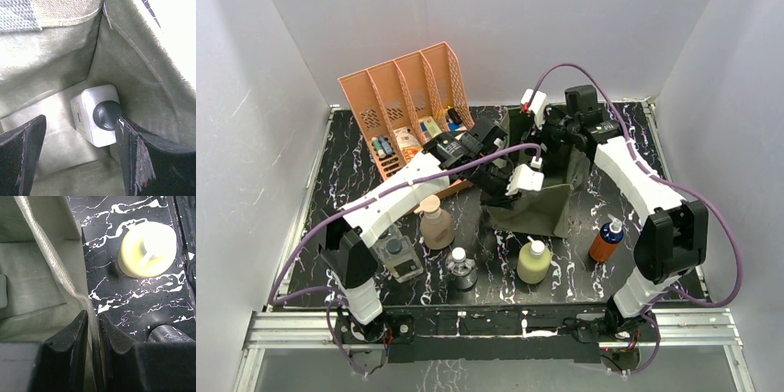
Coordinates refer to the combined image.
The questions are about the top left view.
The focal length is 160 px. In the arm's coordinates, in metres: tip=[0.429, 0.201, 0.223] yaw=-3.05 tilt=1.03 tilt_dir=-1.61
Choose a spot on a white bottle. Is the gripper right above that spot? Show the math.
White bottle: at (88, 108)
Going straight down, the gripper lands at: (62, 119)
Error right in the image ≈ 0.018 m
Error up in the image ≈ 0.011 m
Image right, in the arm's axes = (cos(yaw), sin(yaw)) = (cos(-3.05), sin(-3.05)) = (-0.996, -0.091)
Image up, in the arm's axes = (-sin(yaw), cos(yaw)) = (0.091, -0.996)
Move = error right × image right + error up × image up = 0.018 × (-0.996, -0.091) + 0.011 × (0.091, -0.996) = (-0.017, -0.013) m
New position = tip + move = (0.429, 0.201) + (-0.017, -0.013) = (0.412, 0.188) m
Distance to move = √((-0.017)² + (-0.013)²) = 0.021 m
Lined up (within 0.02 m)? 0.021 ≥ 0.02, so no
